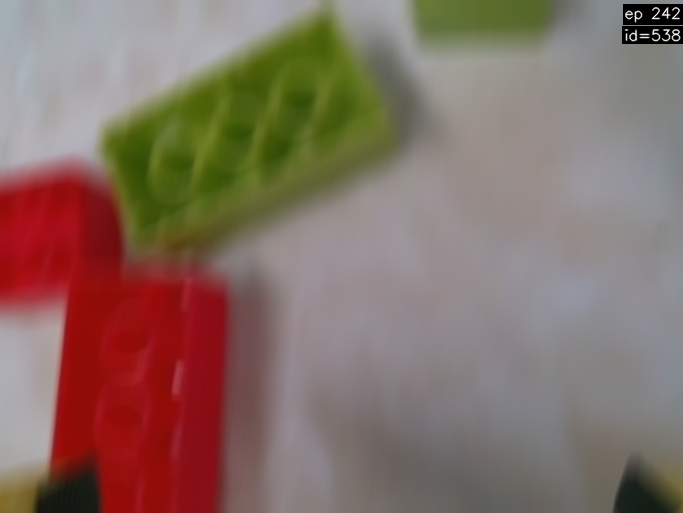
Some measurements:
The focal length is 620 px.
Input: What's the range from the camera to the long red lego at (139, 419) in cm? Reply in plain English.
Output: I'd say 13.3 cm.
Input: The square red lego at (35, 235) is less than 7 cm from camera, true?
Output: No
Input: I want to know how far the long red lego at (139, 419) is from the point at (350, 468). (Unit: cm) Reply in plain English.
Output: About 4.9 cm.
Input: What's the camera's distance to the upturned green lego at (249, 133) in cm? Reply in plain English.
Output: It's roughly 14.8 cm from the lens.
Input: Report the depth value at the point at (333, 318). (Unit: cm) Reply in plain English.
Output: It's 14.9 cm away.
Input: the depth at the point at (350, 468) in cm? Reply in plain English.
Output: Looks like 14.1 cm.
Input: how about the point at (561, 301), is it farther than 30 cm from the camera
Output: No
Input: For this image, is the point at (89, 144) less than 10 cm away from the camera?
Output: No
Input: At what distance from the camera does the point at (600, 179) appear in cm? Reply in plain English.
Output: The point at (600, 179) sits about 14.2 cm away.
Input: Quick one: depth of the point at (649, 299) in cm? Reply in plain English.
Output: Estimated at 13.5 cm.
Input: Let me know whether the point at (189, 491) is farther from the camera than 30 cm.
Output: No
